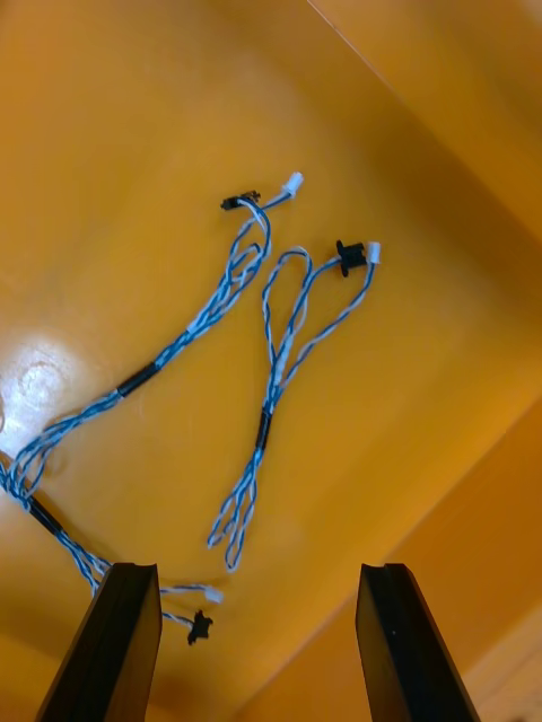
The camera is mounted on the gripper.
- What's the z-distance of pixel <200, 412> from the camera? Report lengths in inches.
- 7.7 inches.
- Is pixel <212, 666> nearer the camera than pixel <478, 602>, or is it the reverse?
- Pixel <478, 602>.
- What's the camera's distance to pixel <497, 271>? Report lengths in inches.
- 7.5 inches.
